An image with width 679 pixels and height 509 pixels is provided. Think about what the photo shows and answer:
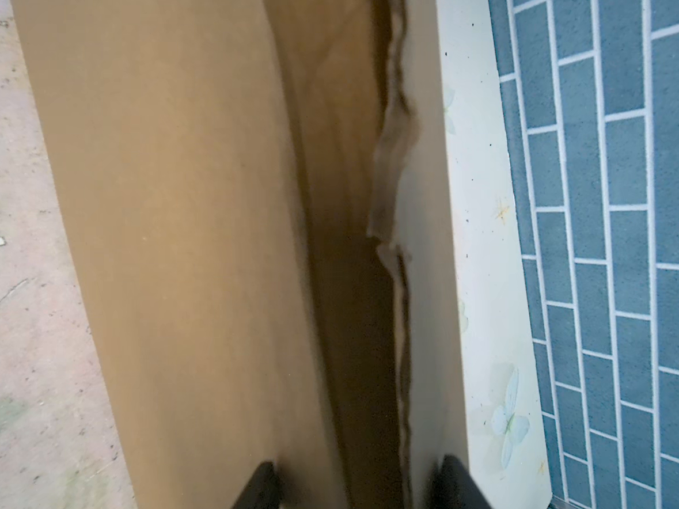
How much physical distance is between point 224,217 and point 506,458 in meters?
0.537

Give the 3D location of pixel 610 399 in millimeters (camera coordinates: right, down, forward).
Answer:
(363, 182, 510)

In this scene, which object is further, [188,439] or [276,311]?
[188,439]

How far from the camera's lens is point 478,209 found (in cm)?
41.7

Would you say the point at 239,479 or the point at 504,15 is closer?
the point at 239,479

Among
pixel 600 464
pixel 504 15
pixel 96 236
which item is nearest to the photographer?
pixel 96 236

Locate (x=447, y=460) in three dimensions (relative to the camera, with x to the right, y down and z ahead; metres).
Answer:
(0.024, 0.043, 0.086)

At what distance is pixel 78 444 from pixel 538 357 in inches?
22.47

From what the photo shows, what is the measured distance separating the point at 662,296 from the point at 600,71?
23.9 centimetres

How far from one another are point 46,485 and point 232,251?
180 millimetres

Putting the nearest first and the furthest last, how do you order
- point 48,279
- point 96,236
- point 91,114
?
point 91,114, point 96,236, point 48,279

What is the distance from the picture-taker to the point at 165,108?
0.288 feet

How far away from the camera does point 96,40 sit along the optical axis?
0.109m

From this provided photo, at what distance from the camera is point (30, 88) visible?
0.564 ft

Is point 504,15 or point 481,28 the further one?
point 504,15

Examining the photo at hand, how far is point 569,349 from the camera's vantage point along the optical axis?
527 mm

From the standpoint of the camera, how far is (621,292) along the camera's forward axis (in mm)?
452

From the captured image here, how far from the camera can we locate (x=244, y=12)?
0.203ft

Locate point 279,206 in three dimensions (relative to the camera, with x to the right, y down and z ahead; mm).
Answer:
(-10, -7, 66)

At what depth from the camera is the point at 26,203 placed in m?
0.173

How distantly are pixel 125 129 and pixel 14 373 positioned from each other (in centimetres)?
13.1

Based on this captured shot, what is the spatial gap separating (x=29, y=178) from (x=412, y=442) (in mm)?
190

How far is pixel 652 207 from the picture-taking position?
0.399 m
